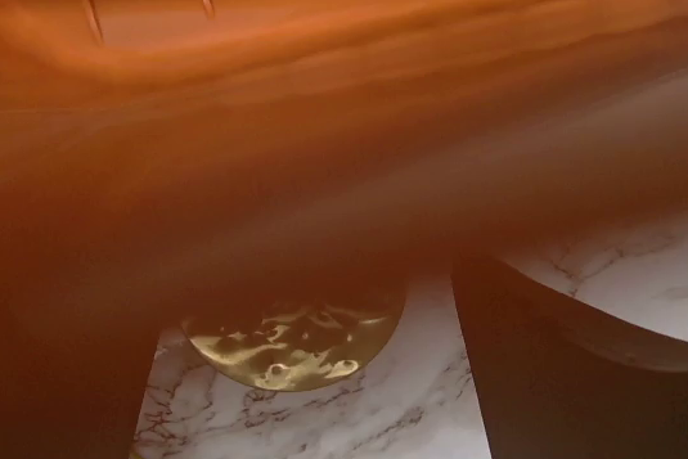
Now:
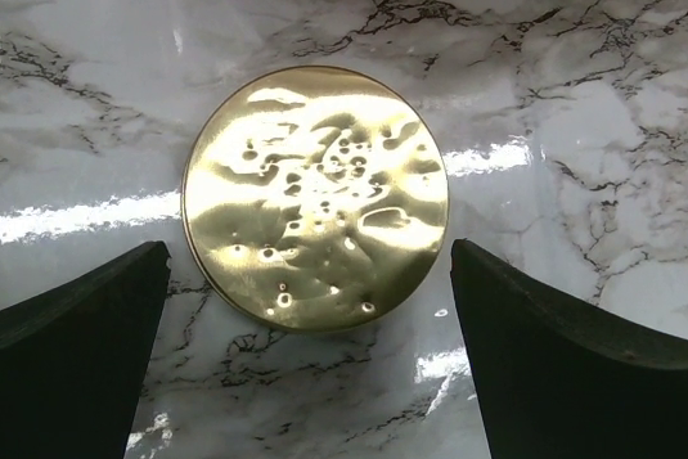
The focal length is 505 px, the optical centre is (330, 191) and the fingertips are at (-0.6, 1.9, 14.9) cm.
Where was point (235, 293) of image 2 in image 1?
[234, 374]
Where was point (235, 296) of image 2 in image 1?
[234, 375]
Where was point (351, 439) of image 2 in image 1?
[357, 447]
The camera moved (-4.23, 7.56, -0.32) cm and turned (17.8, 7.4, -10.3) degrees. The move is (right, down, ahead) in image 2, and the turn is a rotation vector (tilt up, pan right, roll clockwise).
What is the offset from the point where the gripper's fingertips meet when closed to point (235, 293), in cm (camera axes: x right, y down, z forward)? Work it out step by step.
Same point in image 1: (234, 374)
Lens distortion: small
Corrected for the turn = (234, 374) rotated by (-17.8, -7.4, 10.3) degrees = (84, 561)
Parallax in y = 561 − 293 = 268 px
Pixels from centre = 561 − 191 = 370 px
Depth = (focal length × move down − pixels from centre × move ahead) / parallax = (505 × 7.56 − 370 × (-0.32)) / 268 = (3817.8 − (-118.4)) / 268 = 3936.2 / 268 = 14.7 cm
Right of the camera = (x − centre x) × depth / focal length = (235 − 330) × 14.7 / 505 = -2.8 cm
Down from the camera = (y − centre y) × depth / focal length = (293 − 191) × 14.7 / 505 = 3.0 cm
From the fingertips = (right, down, depth) − fingertips = (-2.8, 3.0, 14.7) − (-0.6, 1.9, 14.9) = (-2.2, 1.1, -0.2) cm
Between the fingers? maybe
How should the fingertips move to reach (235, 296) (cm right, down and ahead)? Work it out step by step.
Same point in image 1: (234, 375)
Lens distortion: small
Corrected for the turn = (234, 375) rotated by (-17.8, -7.4, 10.3) degrees = (83, 562)
Parallax in y = 562 − 296 = 266 px
Pixels from centre = 562 − 191 = 371 px
Depth = (focal length × move down − pixels from centre × move ahead) / parallax = (505 × 7.56 − 371 × (-0.32)) / 266 = (3817.8 − (-118.72)) / 266 = 3936.52 / 266 = 14.8 cm
Right of the camera = (x − centre x) × depth / focal length = (235 − 330) × 14.8 / 505 = -2.8 cm
Down from the camera = (y − centre y) × depth / focal length = (296 − 191) × 14.8 / 505 = 3.1 cm
From the fingertips = (right, down, depth) − fingertips = (-2.8, 3.1, 14.8) − (-0.6, 1.9, 14.9) = (-2.2, 1.2, -0.1) cm
Between the fingers? maybe
